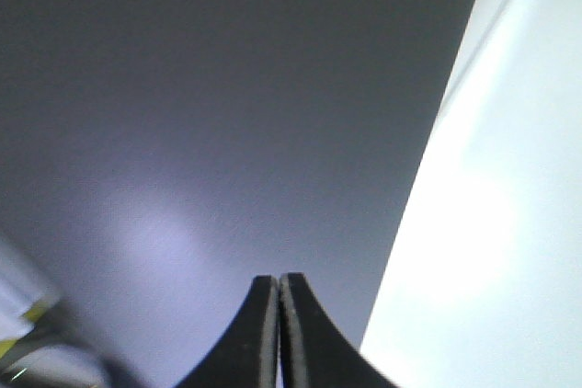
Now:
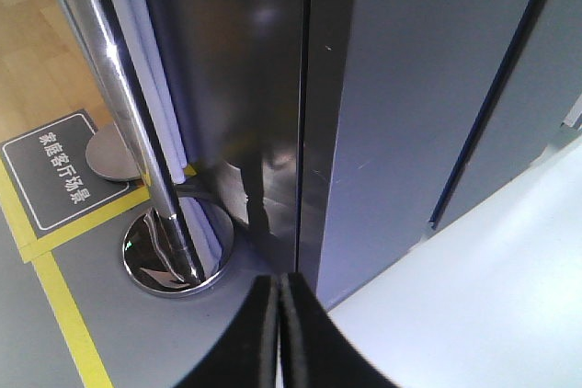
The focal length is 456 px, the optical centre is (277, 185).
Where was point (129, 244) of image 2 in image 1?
out of view
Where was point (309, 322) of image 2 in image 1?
on the gripper
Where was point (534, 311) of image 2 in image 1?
[433, 349]
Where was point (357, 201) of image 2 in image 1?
hidden
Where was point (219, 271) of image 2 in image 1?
out of view
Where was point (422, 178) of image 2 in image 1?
hidden
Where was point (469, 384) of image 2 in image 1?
out of view
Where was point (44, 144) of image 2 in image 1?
out of view
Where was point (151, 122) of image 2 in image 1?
out of view
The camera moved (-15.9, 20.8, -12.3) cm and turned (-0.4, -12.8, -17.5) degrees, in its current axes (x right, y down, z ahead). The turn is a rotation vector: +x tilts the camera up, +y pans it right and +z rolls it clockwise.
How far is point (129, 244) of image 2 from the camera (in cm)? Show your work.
In image 1: out of view, so can't triangulate
Depth by eye: about 124.1 cm
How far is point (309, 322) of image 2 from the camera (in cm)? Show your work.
In image 1: it moves with the camera, so can't triangulate
Depth by eye: about 8.9 cm
